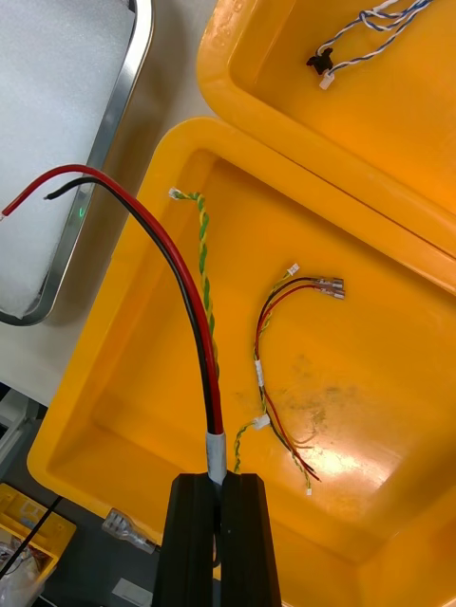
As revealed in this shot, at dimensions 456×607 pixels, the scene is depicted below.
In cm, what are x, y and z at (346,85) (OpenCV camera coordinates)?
(7.4, -12.7, 21.7)

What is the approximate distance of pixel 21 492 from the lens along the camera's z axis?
1.71 m

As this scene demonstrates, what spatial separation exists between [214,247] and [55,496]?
1870 millimetres

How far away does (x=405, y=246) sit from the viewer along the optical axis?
0.18 meters

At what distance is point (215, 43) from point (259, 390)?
236 mm

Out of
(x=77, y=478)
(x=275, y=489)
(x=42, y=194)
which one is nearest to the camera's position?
(x=42, y=194)

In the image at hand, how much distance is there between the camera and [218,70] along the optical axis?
169 millimetres

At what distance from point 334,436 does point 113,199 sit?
258mm

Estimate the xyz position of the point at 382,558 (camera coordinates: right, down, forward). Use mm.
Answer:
(152, 238, 346)

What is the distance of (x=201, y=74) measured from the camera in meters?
0.17

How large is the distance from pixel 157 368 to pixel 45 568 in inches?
70.88

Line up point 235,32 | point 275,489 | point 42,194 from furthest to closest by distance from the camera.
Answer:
point 275,489, point 42,194, point 235,32

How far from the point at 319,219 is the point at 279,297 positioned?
0.198 feet

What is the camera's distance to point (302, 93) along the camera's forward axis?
0.22 metres

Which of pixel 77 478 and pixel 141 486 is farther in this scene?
pixel 141 486

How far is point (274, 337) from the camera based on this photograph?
0.29 m

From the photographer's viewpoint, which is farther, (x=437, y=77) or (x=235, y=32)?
(x=437, y=77)

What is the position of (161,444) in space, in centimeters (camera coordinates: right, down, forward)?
(-5.4, 13.2, 35.0)

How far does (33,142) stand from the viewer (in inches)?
10.09

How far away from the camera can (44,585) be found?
1.76m

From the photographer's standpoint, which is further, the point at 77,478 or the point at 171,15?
the point at 77,478

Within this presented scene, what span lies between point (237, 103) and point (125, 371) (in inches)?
9.16

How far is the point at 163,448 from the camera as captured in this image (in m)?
0.35
